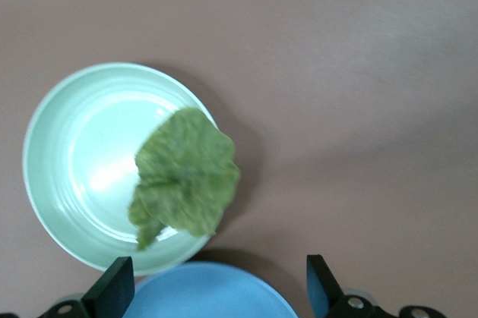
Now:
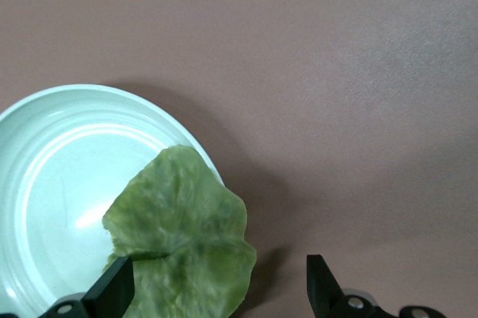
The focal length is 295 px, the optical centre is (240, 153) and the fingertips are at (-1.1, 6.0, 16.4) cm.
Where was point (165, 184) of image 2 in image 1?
[177, 133]
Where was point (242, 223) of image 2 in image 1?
[231, 154]
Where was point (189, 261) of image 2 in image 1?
[194, 183]
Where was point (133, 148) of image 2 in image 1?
[153, 109]
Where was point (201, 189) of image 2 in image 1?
[203, 135]
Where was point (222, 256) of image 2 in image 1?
[217, 177]
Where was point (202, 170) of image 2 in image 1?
[204, 123]
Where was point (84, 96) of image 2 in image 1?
[120, 73]
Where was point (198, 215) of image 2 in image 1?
[201, 153]
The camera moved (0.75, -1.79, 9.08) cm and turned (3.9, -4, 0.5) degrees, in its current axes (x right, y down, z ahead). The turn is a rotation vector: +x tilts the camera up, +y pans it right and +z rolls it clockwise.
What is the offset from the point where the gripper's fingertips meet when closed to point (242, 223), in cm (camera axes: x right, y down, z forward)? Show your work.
Same point in image 1: (231, 154)
Lens distortion: small
With the camera's turn undone = (231, 154) rotated by (-3.9, 4, -0.5) degrees = (252, 174)
Disparity in y = 174 - 223 = -49 px
Pixels from centre = 174 - 153 = 21 px
Depth = (focal length * move down - pixels from centre * move ahead) / disparity = (295 * (-1.79) - 21 * 9.08) / (-49) = (-528.05 - 190.68) / (-49) = -718.73 / (-49) = 14.7 cm
Right of the camera = (x - centre x) * depth / focal length = (242 - 240) * 14.7 / 295 = 0.1 cm
Down from the camera = (y - centre y) * depth / focal length = (223 - 153) * 14.7 / 295 = 3.5 cm
From the fingertips = (right, down, depth) - fingertips = (0.1, 3.5, 14.7) - (-1.1, 6.0, 16.4) = (1.2, -2.5, -1.7) cm
Would the fingertips close on that exact spot? no
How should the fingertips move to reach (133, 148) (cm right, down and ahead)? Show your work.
Same point in image 1: (153, 109)
Lens distortion: small
With the camera's turn undone = (153, 109) rotated by (-3.9, 4, -0.5) degrees = (175, 131)
Disparity in x = 175 - 133 = 42 px
Pixels from centre = 175 - 240 = -65 px
Depth = (focal length * move right - pixels from centre * move ahead) / disparity = (295 * 0.75 - (-65) * 9.08) / 42 = (221.25 - (-590.2)) / 42 = 811.45 / 42 = 19.3 cm
Right of the camera = (x - centre x) * depth / focal length = (133 - 240) * 19.3 / 295 = -7.0 cm
Down from the camera = (y - centre y) * depth / focal length = (148 - 153) * 19.3 / 295 = -0.3 cm
From the fingertips = (right, down, depth) - fingertips = (-7.0, -0.3, 19.3) - (-1.1, 6.0, 16.4) = (-5.9, -6.3, 2.9) cm
Would the fingertips close on that exact spot? no
